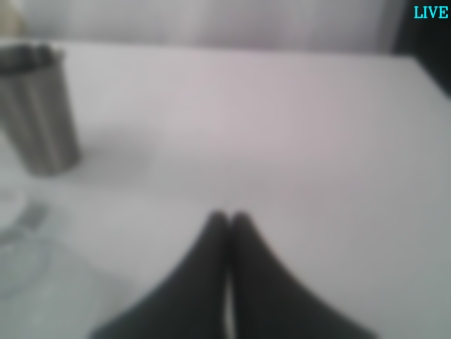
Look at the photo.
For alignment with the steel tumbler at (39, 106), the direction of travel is left.
